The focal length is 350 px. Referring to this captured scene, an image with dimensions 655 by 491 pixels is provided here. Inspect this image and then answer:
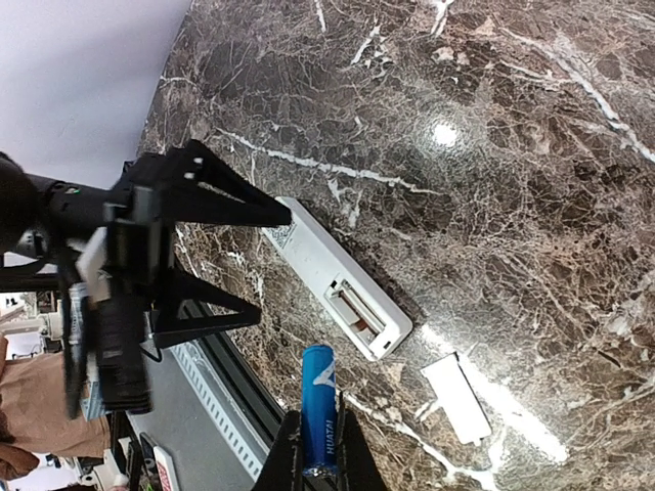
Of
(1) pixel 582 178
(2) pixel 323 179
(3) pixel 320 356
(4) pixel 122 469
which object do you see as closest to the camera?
(3) pixel 320 356

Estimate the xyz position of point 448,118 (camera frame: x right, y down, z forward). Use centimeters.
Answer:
(8.5, -8.3, 20.6)

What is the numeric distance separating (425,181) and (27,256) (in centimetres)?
26.7

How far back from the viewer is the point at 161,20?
0.489 metres

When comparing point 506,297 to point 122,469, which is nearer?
point 506,297

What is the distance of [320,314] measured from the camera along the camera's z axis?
279 millimetres

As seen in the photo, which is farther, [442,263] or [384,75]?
[384,75]

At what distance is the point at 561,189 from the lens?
16.1 cm

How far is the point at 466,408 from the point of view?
0.644ft

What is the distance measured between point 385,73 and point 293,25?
0.135 meters

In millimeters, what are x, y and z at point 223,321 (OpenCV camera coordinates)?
(-65, 52, 233)

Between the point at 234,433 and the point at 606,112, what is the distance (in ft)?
1.473

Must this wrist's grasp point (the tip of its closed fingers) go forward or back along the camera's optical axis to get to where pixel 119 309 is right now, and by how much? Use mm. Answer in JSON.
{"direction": "forward", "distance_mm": 47}

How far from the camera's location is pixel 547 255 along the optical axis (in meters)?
0.168

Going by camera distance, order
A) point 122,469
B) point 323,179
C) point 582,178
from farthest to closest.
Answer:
point 122,469
point 323,179
point 582,178

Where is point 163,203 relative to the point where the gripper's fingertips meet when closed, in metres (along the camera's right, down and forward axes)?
(-0.075, -0.073, 0.063)

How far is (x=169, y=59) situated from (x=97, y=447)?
3.655 feet

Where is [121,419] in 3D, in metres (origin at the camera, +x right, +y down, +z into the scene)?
(-0.476, 0.421, 0.687)

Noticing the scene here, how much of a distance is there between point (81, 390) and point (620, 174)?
0.278 meters

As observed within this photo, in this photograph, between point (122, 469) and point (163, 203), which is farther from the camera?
point (122, 469)

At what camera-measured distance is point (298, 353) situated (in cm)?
29.7

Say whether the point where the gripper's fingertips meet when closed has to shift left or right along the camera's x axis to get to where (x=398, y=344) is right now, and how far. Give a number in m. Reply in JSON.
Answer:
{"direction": "right", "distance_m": 0.053}

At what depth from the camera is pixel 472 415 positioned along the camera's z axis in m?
0.193

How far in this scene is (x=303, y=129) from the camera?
292 millimetres

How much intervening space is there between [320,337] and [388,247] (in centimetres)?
9.5

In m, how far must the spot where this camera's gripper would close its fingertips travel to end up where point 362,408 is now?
0.177

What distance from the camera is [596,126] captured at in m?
0.145
